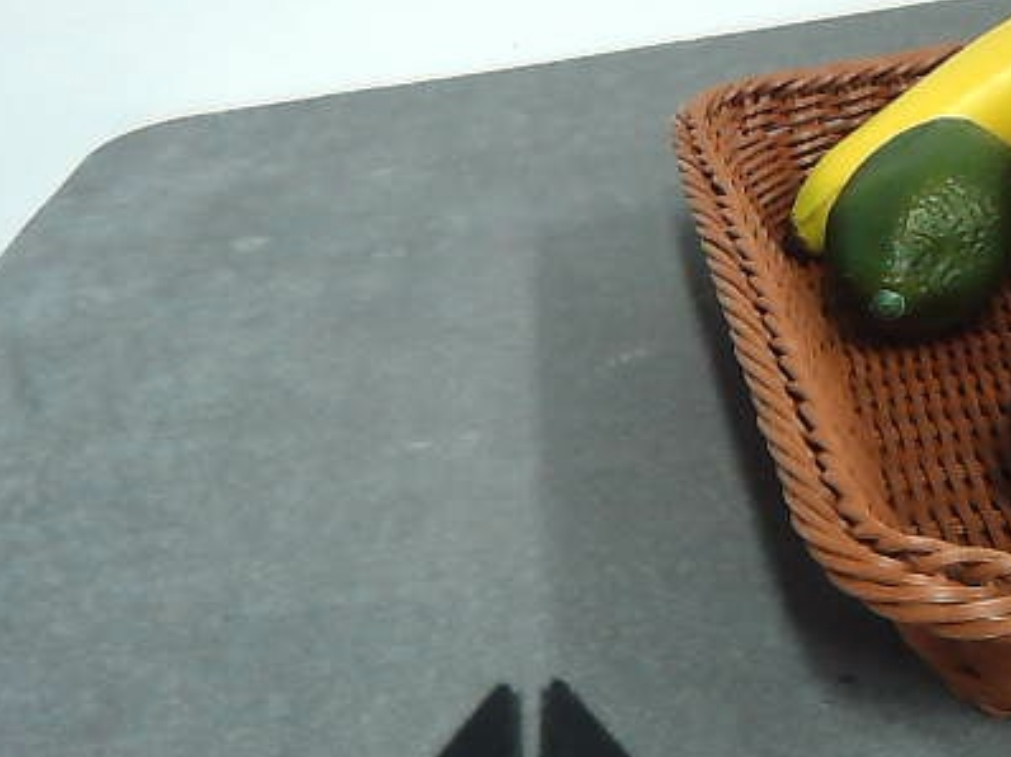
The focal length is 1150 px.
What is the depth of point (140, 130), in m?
0.718
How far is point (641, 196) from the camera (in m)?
0.517
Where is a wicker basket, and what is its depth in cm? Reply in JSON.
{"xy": [887, 445], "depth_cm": 32.5}
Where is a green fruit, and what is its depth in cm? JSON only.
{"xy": [928, 222], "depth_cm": 33.5}
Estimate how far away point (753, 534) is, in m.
0.318
